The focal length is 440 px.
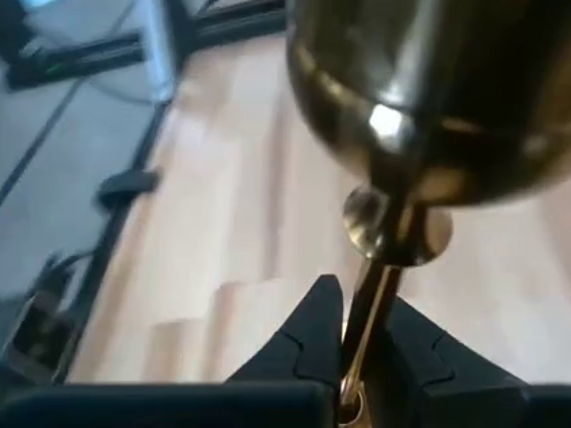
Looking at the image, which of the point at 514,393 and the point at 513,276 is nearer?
the point at 514,393

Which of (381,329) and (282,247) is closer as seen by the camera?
(381,329)

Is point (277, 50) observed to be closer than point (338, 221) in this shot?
No

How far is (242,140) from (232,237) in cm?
12.1

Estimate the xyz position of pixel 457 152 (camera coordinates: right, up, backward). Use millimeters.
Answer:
(21, 7, -52)

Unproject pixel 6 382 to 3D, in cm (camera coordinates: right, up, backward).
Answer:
(-17.9, -10.9, -28.9)

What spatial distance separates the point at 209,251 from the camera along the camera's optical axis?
342 mm

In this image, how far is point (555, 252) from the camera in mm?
261

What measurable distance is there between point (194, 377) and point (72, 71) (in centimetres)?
53.2

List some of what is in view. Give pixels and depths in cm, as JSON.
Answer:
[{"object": "smooth flared cup", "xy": [483, 68], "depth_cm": 4.6}, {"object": "polished stem", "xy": [372, 293], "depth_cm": 7.3}]

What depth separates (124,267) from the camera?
0.35m

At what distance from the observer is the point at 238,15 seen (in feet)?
1.95

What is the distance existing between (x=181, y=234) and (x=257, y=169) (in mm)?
87

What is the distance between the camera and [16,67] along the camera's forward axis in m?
0.63

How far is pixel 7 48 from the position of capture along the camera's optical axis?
0.62 meters

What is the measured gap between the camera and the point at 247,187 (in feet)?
1.24

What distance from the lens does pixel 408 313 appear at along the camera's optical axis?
83mm

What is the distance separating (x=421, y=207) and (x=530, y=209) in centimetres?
26.6
